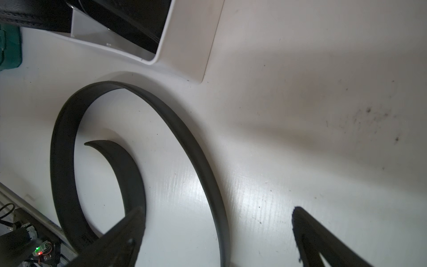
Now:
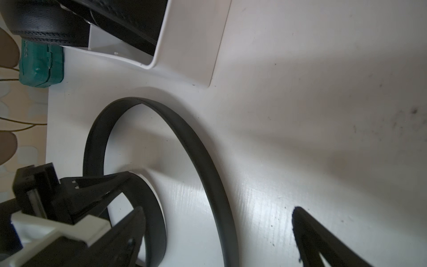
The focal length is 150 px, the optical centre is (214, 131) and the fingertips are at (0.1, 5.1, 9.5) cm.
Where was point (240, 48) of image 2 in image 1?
[232, 47]
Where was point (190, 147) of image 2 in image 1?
[184, 140]
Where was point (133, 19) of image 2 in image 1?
[133, 11]
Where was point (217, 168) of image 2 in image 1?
[209, 159]
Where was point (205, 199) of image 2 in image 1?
[197, 188]
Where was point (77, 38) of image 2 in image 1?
[54, 22]
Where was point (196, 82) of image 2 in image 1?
[190, 78]
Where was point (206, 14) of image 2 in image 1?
[203, 13]
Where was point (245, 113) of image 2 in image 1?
[237, 108]
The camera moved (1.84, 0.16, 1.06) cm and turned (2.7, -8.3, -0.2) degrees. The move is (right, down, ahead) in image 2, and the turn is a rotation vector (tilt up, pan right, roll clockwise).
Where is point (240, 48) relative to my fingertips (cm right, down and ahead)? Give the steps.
Match in image 1: (232, 47)
Lens distortion: small
Without the rotation = (232, 47) rotated by (-2.7, 8.3, 0.2) degrees = (254, 54)
Parallax in x = 254 - 240 = 14 px
Pixels from centre = 254 - 214 = 40 px
Depth = (focal length × move right - pixels from centre × move ahead) / parallax = (150 × 1.84 - 40 × 1.06) / 14 = (276 - 42.4) / 14 = 233.6 / 14 = 16.7 cm
Right of the camera ≈ 2.9 cm
Down from the camera ≈ -8.6 cm
From the fingertips = (right, down, depth) - fingertips = (2.9, -8.6, 16.7) - (0.1, 5.1, 9.5) = (2.8, -13.7, 7.2) cm
Between the fingers? no
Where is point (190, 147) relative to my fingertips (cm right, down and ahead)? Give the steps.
Match in image 1: (184, 140)
Lens distortion: small
Without the rotation = (184, 140) rotated by (-2.7, 8.3, 0.2) degrees = (206, 147)
Parallax in x = 206 - 190 = 16 px
Pixels from centre = 206 - 214 = -8 px
Depth = (focal length × move right - pixels from centre × move ahead) / parallax = (150 × 1.84 - (-8) × 1.06) / 16 = (276 - (-8.48)) / 16 = 284.48 / 16 = 17.8 cm
Right of the camera ≈ -2.8 cm
Down from the camera ≈ 1.7 cm
From the fingertips = (right, down, depth) - fingertips = (-2.8, 1.7, 17.8) - (0.1, 5.1, 9.5) = (-2.9, -3.4, 8.3) cm
Between the fingers? no
